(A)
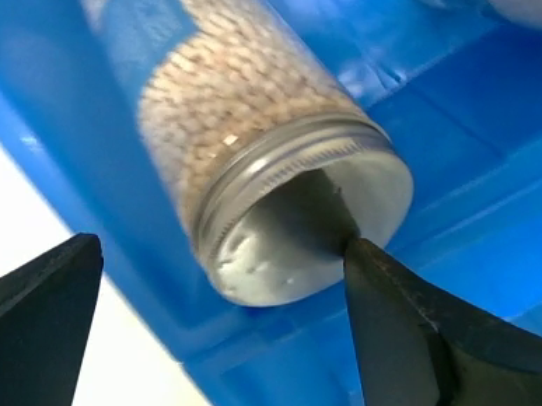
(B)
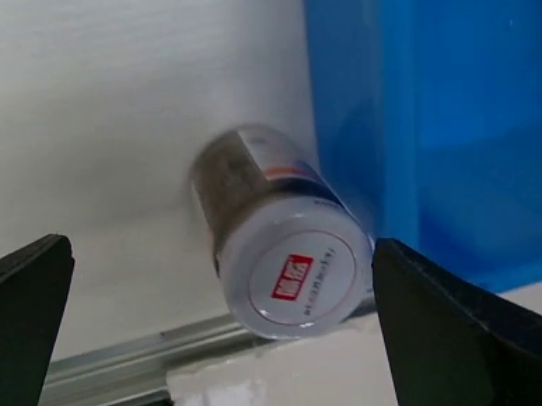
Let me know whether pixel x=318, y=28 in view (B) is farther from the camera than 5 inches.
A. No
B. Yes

B

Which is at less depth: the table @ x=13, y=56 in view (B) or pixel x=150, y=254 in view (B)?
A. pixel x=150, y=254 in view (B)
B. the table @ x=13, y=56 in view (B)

B

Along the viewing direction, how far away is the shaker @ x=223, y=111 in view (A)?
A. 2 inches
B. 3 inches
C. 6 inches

C

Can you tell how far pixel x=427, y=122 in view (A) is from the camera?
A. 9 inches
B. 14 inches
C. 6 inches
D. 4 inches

A

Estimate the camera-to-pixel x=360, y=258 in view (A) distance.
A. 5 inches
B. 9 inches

A

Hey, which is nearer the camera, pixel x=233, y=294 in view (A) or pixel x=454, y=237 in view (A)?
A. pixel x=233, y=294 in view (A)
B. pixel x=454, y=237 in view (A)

A

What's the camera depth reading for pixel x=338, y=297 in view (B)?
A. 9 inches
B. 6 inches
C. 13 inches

A

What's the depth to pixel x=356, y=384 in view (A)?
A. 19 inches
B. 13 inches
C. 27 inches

B

